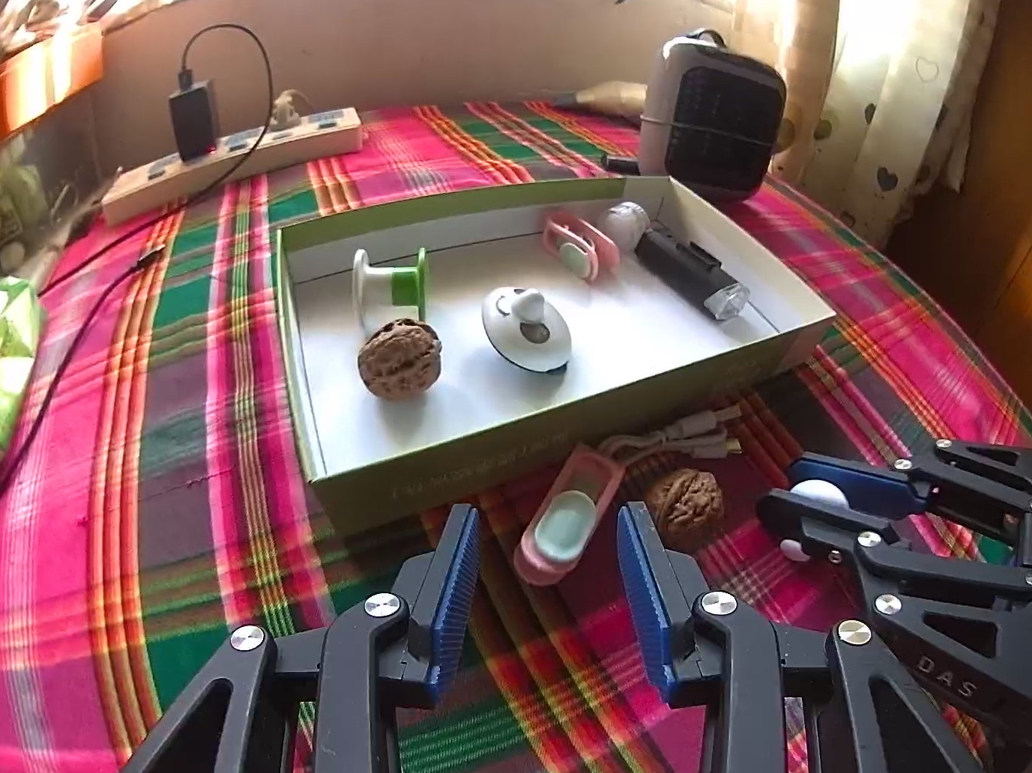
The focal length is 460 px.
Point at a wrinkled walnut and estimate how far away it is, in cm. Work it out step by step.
Position in the image: (399, 360)
Opposite edges: (360, 376), (440, 342)
Span in pixels = √((440 - 360)² + (376 - 342)²) = 87 px
True span ≈ 3.2 cm
Depth = focal length · true span / span in pixels = 460 · 3.2 / 87 = 16.9 cm
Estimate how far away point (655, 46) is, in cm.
49.9
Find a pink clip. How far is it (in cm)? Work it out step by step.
Position in the image: (569, 235)
Opposite edges: (546, 218), (611, 271)
Span in pixels = √((611 - 546)² + (271 - 218)²) = 84 px
True span ≈ 4.6 cm
Depth = focal length · true span / span in pixels = 460 · 4.6 / 84 = 25.2 cm
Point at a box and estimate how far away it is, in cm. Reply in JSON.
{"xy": [649, 357], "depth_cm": 20.6}
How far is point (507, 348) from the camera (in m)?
0.18
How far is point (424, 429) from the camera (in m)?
0.16
